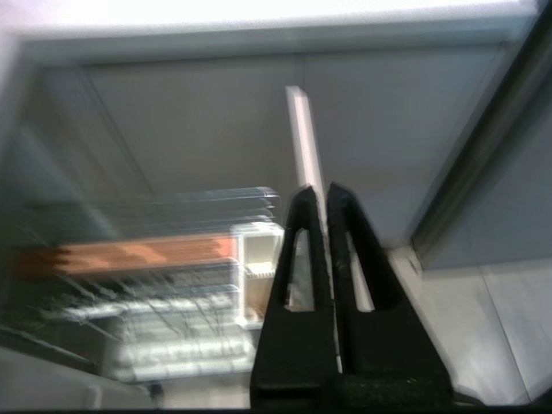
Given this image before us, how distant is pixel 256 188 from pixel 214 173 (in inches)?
4.05

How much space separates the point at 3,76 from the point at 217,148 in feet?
1.046

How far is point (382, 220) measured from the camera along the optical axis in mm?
1023

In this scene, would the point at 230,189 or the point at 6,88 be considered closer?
the point at 6,88

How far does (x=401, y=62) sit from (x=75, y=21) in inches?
19.26

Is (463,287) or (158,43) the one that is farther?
(463,287)

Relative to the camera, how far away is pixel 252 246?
0.638m

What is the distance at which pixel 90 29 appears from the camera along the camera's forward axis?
528mm

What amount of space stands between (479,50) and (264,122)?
0.371 m

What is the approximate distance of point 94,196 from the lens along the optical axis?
2.451ft

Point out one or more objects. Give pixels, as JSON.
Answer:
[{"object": "dish rack", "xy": [153, 276]}]

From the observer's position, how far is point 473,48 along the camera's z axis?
593 mm

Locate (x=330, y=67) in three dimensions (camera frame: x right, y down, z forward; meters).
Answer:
(0.085, -0.217, 0.587)

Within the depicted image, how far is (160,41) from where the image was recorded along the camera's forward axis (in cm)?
51.2

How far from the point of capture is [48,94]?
0.552m

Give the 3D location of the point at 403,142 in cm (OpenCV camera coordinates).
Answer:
(26.2, -13.2, 76.9)

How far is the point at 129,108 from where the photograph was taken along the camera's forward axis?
1.940 ft

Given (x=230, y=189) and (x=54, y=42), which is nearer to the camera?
(x=54, y=42)
